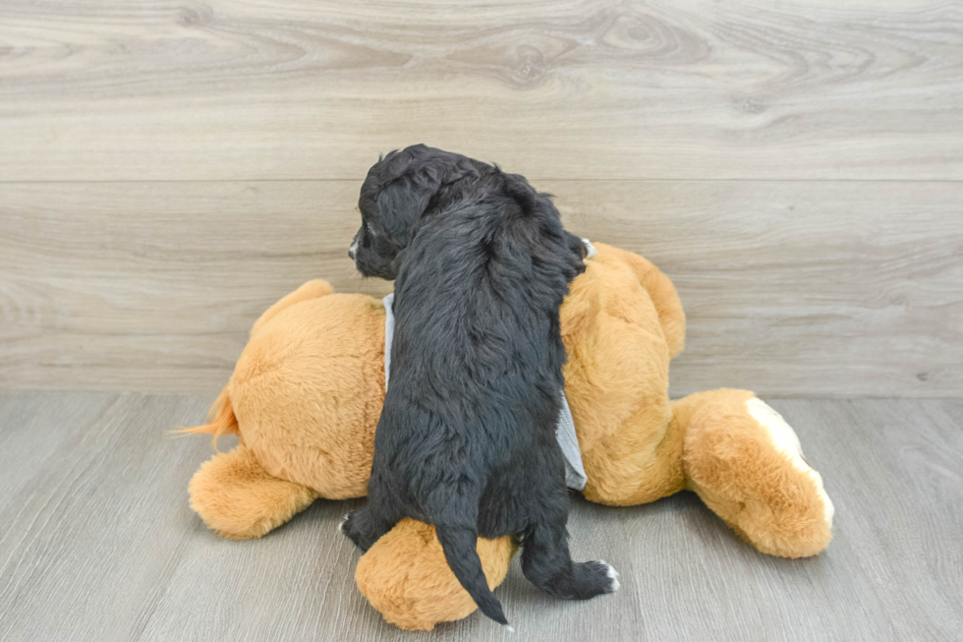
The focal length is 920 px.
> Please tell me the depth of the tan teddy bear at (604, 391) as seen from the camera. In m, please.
0.628 m
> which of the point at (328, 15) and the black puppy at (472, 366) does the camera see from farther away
the point at (328, 15)
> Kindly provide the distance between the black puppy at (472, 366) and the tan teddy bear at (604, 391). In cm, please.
12.7 cm
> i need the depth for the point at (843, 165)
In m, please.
0.753 m
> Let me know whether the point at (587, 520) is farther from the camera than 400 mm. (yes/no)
yes
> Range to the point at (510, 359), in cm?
54.9 cm
